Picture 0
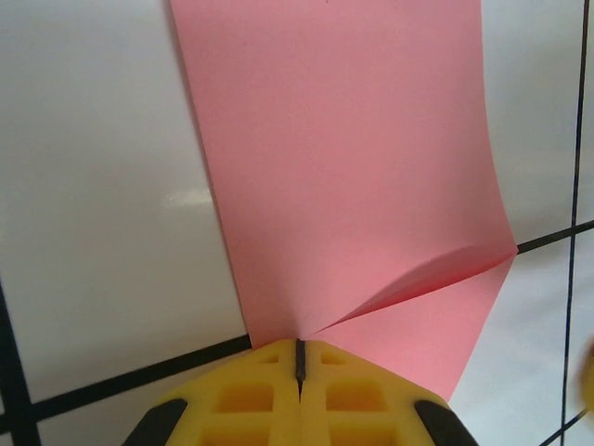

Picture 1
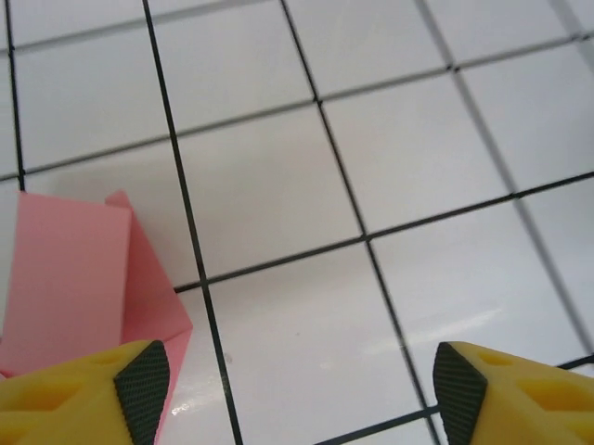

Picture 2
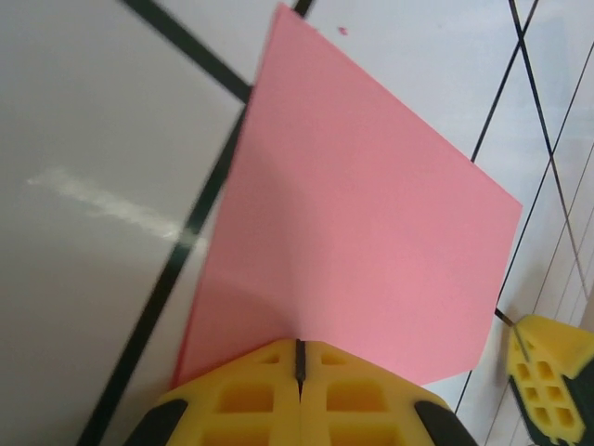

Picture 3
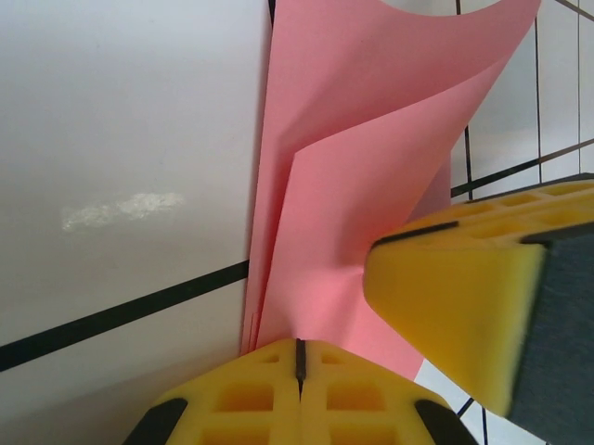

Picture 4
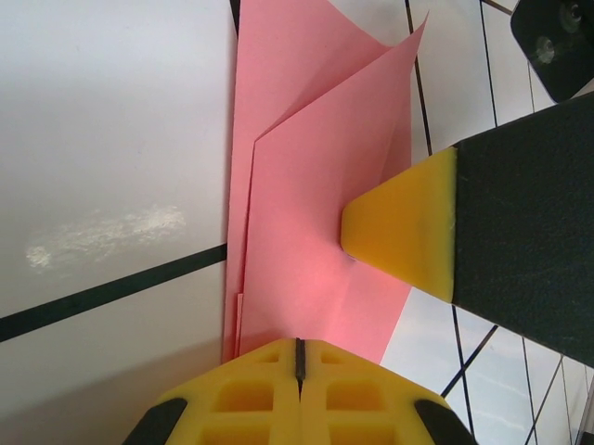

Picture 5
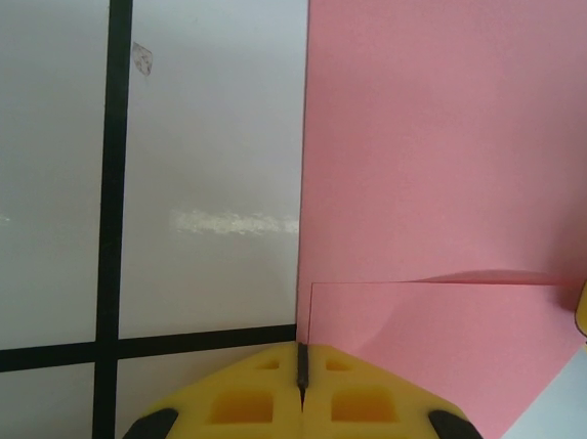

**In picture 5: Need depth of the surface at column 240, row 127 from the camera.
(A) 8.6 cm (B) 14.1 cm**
A

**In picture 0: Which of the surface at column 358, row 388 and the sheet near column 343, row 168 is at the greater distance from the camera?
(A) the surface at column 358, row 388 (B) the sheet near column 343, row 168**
B

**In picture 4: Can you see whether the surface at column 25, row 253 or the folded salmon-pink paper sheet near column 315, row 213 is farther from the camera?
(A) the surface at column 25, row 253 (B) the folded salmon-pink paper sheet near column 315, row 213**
B

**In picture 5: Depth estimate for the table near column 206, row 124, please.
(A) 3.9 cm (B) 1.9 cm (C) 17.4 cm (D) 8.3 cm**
D

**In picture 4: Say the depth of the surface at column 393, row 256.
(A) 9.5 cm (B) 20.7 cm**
A

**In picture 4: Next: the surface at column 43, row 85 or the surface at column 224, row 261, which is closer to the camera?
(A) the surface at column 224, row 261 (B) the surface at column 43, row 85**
B

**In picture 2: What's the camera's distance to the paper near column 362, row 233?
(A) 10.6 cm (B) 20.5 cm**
A

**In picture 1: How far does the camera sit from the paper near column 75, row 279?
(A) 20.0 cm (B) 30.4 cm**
A

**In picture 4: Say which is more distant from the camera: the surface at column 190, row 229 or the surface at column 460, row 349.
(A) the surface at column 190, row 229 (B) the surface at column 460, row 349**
B

